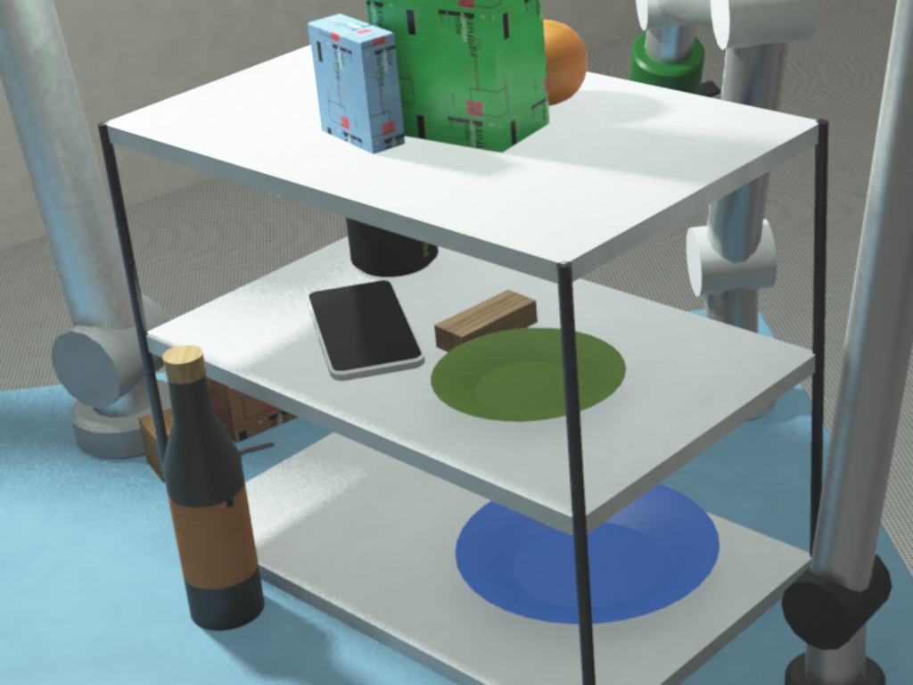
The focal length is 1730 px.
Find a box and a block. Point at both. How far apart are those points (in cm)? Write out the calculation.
Box: at (357, 83), depth ≈ 119.0 cm
Block: at (487, 319), depth ≈ 132.4 cm
Offset across the image ≈ 18.6 cm
Depth offset = 132.4 − 119.0 = 13.4 cm
Total distance = √(offset across the image² + depth offset²) = √(18.6² + 13.4²) = 22.9 cm
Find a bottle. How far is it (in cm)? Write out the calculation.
Position in the image: (209, 502)
Edge pixels: (168, 494), (244, 480)
Span in pixels = √((244 − 168)² + (494 − 480)²) = 77 px
Real span ≈ 5.8 cm
Distance = focal length × real span ÷ span in pixels = 1730 × 5.8 ÷ 77 = 130.3 cm
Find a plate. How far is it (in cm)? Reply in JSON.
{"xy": [524, 375], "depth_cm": 127.2}
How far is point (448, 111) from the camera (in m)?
1.199
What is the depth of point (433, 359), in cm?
131.4
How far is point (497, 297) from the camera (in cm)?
135.7
